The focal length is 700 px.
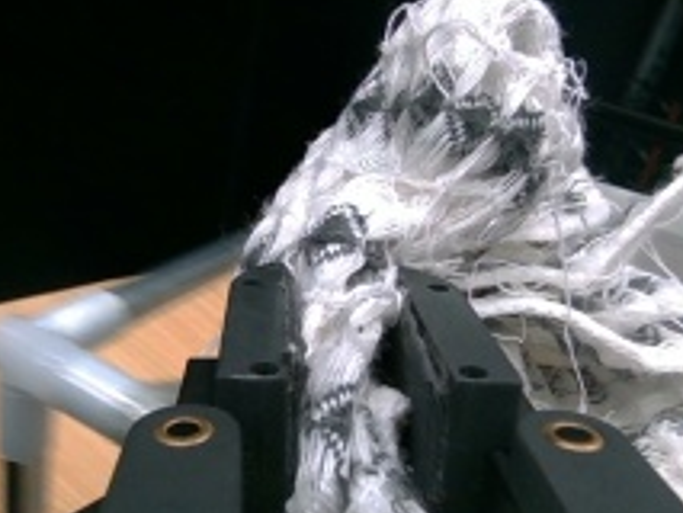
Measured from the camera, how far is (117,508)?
0.058 meters

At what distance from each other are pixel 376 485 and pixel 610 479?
1.07 inches

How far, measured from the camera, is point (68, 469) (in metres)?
0.349

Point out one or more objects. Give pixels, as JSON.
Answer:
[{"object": "frayed cloth", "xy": [453, 123]}]

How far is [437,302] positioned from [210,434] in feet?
0.128

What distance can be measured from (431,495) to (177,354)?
1.351 feet

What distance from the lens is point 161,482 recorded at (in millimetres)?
62

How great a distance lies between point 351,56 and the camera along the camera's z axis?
5.090 feet

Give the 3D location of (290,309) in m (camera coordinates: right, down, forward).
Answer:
(-0.007, 0.007, 0.094)

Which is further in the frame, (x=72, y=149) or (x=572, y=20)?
(x=572, y=20)

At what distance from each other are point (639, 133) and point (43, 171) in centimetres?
102.5

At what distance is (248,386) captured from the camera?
0.077 meters

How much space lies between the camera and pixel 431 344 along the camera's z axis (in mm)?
87

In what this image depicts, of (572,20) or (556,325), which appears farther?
(572,20)

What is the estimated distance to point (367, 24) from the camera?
1529 mm

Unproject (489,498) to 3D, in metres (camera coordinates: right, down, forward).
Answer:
(0.017, 0.028, 0.079)

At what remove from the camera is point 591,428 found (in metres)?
0.075

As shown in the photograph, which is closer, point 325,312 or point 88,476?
point 325,312
